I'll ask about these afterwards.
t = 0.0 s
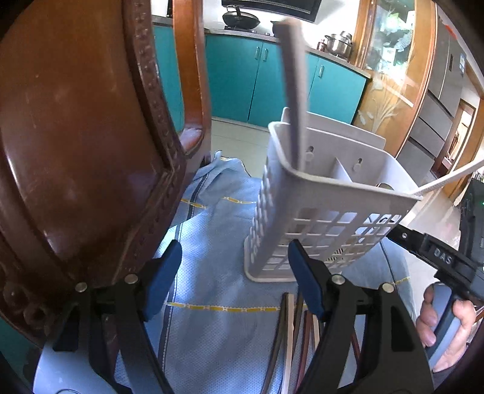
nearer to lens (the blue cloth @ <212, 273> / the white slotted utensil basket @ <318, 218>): the white slotted utensil basket
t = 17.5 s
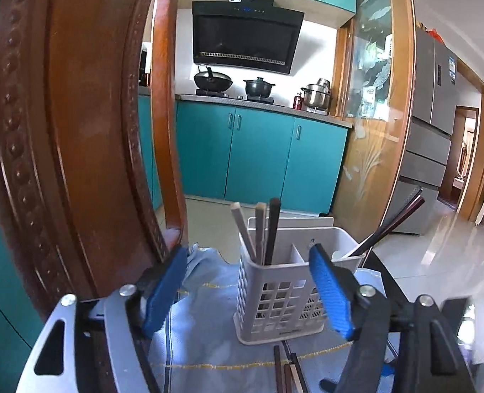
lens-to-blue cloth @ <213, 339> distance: 0.247 m
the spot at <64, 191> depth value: 0.100 m
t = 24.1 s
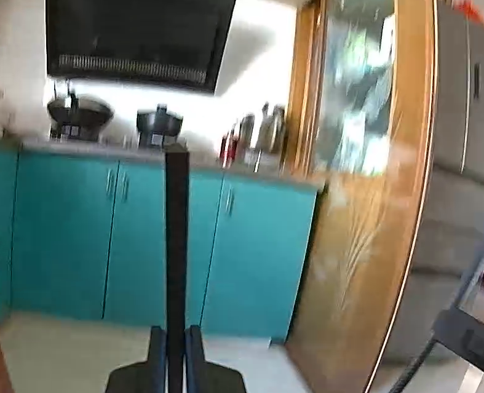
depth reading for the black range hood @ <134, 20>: 1.617 m
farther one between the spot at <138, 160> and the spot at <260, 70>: the spot at <260, 70>
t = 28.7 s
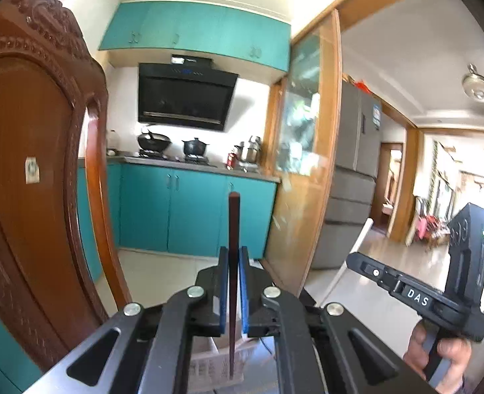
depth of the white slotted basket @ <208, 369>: 0.244 m
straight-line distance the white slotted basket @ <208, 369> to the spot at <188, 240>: 1.406 m
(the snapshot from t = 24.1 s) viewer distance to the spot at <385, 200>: 1.165 m
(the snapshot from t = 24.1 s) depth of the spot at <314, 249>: 1.611 m
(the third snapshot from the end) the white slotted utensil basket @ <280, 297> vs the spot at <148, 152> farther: the spot at <148, 152>
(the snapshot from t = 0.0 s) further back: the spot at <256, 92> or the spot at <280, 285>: the spot at <256, 92>
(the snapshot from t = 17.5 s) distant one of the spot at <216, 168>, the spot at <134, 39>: the spot at <216, 168>
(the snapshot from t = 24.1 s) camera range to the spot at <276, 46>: 2.044 m
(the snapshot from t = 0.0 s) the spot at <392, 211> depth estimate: 0.107 m
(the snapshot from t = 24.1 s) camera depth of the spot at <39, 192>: 1.342 m
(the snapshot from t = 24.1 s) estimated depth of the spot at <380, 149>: 1.230 m
